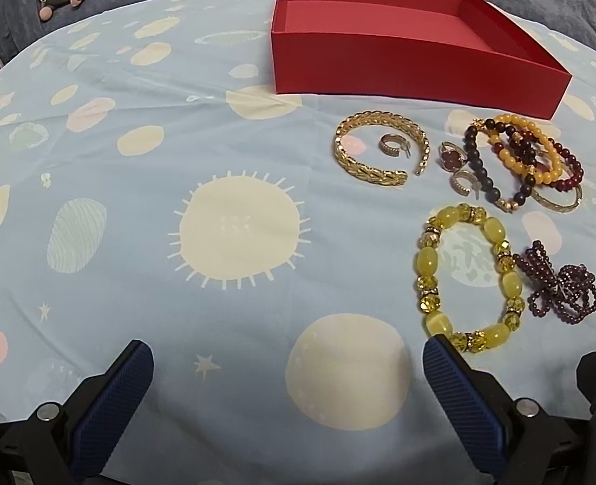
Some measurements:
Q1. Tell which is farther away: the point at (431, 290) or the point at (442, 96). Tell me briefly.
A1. Probably the point at (442, 96).

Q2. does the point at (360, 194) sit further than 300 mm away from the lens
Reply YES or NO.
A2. NO

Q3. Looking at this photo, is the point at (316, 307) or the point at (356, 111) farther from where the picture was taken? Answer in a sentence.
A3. The point at (356, 111), it's more distant.

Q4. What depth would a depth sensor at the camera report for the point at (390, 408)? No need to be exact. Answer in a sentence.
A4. The point at (390, 408) sits about 115 mm away.

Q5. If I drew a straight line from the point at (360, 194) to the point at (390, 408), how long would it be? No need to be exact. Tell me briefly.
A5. Straight line: 106 mm.

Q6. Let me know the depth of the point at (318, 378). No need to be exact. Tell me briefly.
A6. Close to 122 mm.

